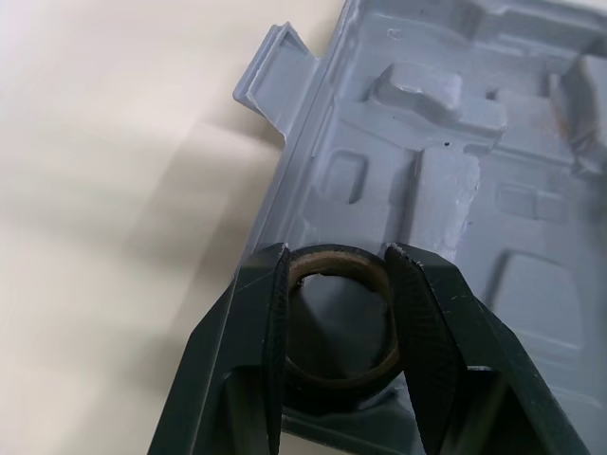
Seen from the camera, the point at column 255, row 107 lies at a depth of 4.6 in.
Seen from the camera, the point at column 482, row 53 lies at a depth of 6.6 in.
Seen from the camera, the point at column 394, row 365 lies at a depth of 3.6 in.
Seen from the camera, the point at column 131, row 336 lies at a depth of 4.2 in.
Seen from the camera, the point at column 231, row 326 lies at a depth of 2.5 in.
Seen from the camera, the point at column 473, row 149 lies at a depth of 5.3 in.
